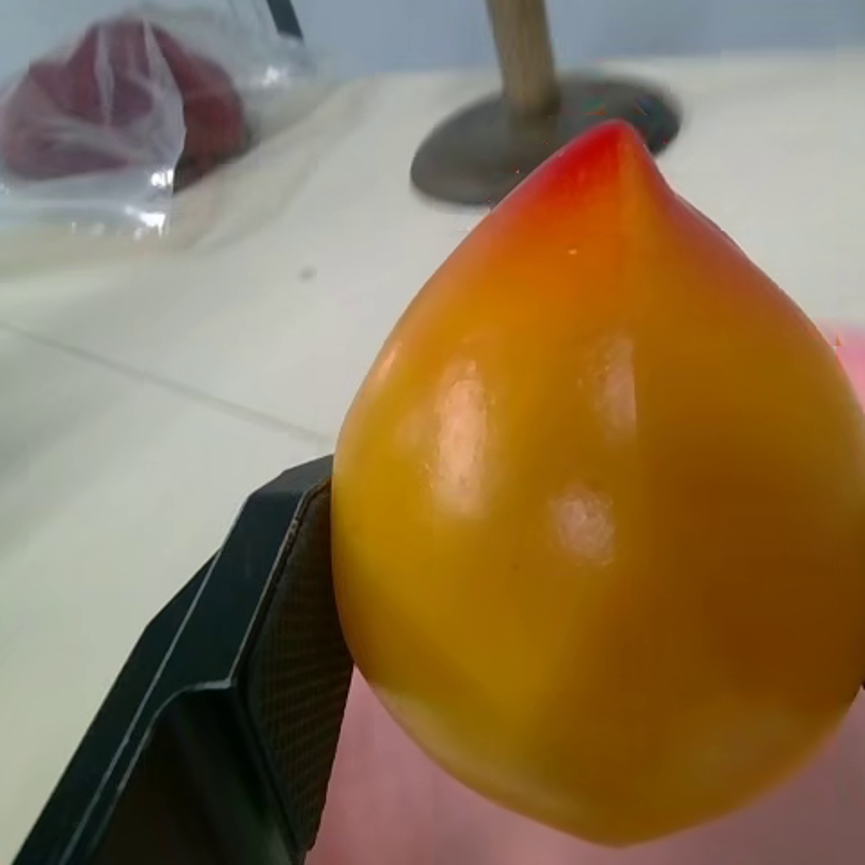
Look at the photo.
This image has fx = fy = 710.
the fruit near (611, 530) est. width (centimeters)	5.9
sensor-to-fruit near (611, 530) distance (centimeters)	6.2
